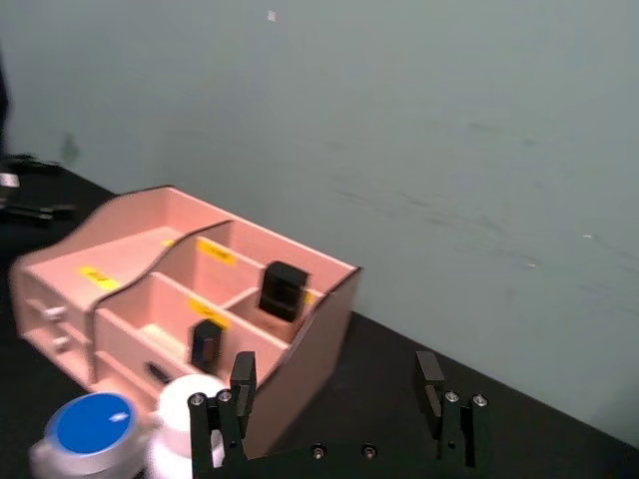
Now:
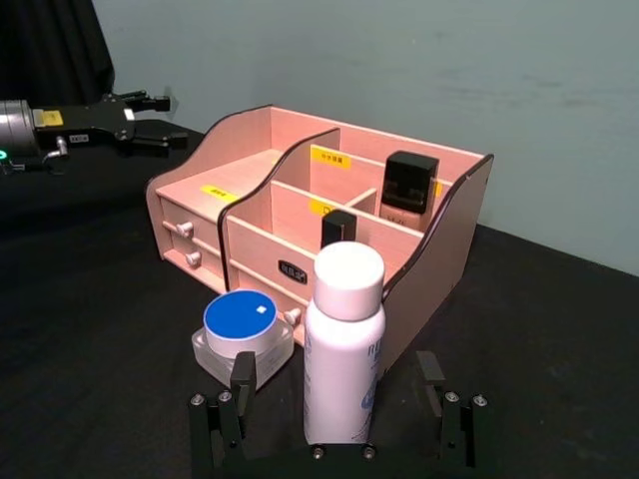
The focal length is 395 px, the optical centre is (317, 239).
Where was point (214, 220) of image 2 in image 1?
[85, 309]
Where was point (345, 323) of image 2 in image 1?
[185, 460]
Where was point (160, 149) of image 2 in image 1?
[38, 220]
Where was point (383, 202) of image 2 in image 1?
[259, 305]
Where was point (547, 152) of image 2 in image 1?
[415, 258]
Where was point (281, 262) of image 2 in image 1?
[148, 364]
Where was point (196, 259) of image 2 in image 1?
[61, 344]
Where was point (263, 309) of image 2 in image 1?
[119, 417]
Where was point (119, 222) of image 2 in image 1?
out of view
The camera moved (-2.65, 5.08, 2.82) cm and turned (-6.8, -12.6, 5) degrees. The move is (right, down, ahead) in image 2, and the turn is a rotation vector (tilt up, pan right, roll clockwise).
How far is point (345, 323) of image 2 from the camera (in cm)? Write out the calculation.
In image 1: (185, 460)
Lens distortion: small
Corrected for the turn = (185, 460) rotated by (6.8, 12.6, -5) degrees = (297, 400)
Parallax in y = 400 - 323 = 77 px
Pixels from centre = 400 - 239 = 161 px
Depth = (focal length × move down - pixels from centre × move ahead) / parallax = (395 × 5.08 - 161 × 2.82) / 77 = (2006.6 - 454.02) / 77 = 1552.58 / 77 = 20.2 cm
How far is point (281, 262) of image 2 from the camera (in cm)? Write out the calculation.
In image 1: (148, 364)
Lens distortion: small
Corrected for the turn = (148, 364) rotated by (6.8, 12.6, -5) degrees = (255, 317)
Parallax in y = 317 - 262 = 55 px
Pixels from centre = 317 - 239 = 78 px
Depth = (focal length × move down - pixels from centre × move ahead) / parallax = (395 × 5.08 - 78 × 2.82) / 55 = (2006.6 - 219.96) / 55 = 1786.64 / 55 = 32.5 cm
